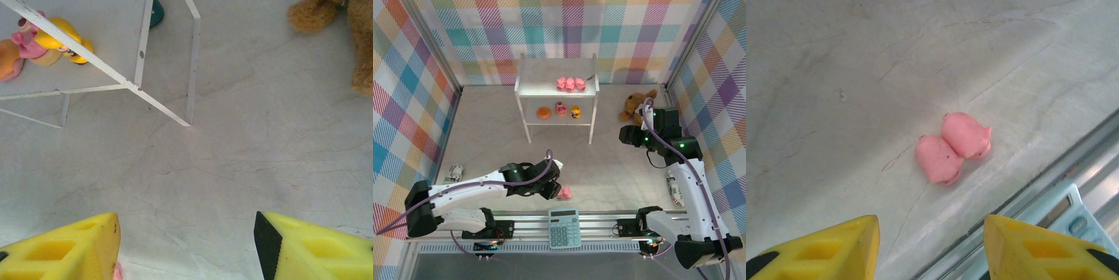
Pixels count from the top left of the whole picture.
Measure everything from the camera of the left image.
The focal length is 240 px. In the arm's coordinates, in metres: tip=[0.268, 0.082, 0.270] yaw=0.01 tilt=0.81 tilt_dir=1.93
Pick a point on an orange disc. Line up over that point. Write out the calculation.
Orange disc: at (3, 60)
Where the gripper would land: (251, 210)
Offset right in the picture ≈ -0.282 m
Offset up in the picture ≈ 0.190 m
Picture right, in the arm's axes = (cos(yaw), sin(yaw)) = (cos(0.01), sin(0.01)) = (1.000, 0.010)
Picture up, in the arm's axes = (-sin(yaw), cos(yaw)) = (-0.010, 1.000)
Move = offset right × picture right + offset up × picture up = -0.282 × (1.000, 0.010) + 0.190 × (-0.010, 1.000) = (-0.284, 0.187) m
Goal = tip + move = (0.268, 0.082) + (-0.284, 0.187) = (-0.016, 0.269) m
Length of the move = √((-0.284)² + 0.187²) = 0.340 m
Lined up to begin with (within 0.02 m)? 0.340 ≥ 0.02, so no
